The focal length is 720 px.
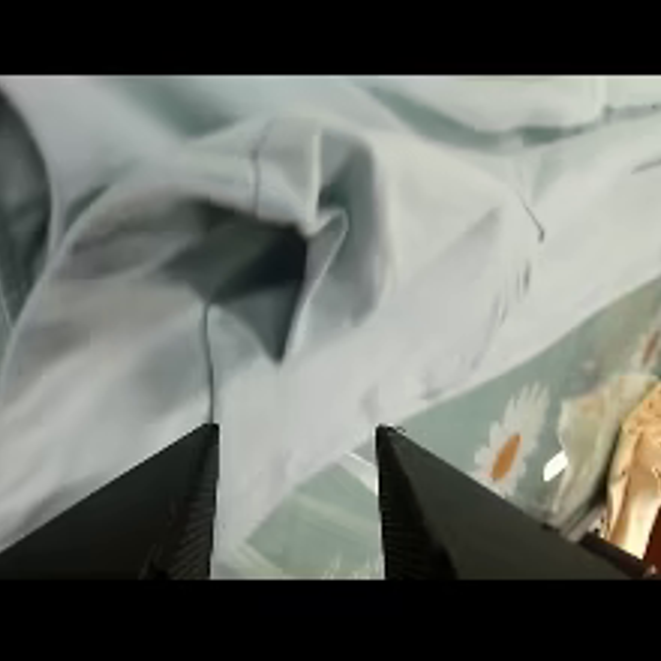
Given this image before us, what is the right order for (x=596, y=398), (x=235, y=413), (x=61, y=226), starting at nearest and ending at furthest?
(x=61, y=226) → (x=235, y=413) → (x=596, y=398)

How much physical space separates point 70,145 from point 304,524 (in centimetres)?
20.9

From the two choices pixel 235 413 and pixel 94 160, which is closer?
pixel 94 160

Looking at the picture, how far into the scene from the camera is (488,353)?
402 mm

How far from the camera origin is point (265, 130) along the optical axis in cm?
22.0

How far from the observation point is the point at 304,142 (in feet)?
0.766

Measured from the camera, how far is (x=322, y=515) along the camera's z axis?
337 millimetres

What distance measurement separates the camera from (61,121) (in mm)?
171

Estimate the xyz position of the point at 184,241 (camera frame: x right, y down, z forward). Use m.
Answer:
(-0.043, -0.026, 0.211)

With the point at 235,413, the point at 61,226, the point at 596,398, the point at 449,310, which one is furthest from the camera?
the point at 596,398

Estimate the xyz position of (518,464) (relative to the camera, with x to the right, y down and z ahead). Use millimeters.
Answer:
(140, 100, 544)

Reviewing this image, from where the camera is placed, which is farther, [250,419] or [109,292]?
[250,419]

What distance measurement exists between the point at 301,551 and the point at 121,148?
0.214 meters

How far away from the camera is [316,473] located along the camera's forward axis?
318 millimetres

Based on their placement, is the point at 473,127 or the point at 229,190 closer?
the point at 229,190

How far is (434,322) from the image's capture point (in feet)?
1.116

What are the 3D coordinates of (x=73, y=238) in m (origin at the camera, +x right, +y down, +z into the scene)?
(-0.066, -0.024, 0.183)

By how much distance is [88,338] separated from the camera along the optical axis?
19.8 cm

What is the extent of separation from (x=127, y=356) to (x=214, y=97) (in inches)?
3.10

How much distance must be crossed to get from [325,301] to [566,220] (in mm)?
208

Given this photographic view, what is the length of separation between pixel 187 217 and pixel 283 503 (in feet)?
0.477

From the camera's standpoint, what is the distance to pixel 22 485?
0.200m

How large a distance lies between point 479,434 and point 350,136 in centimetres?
26.2
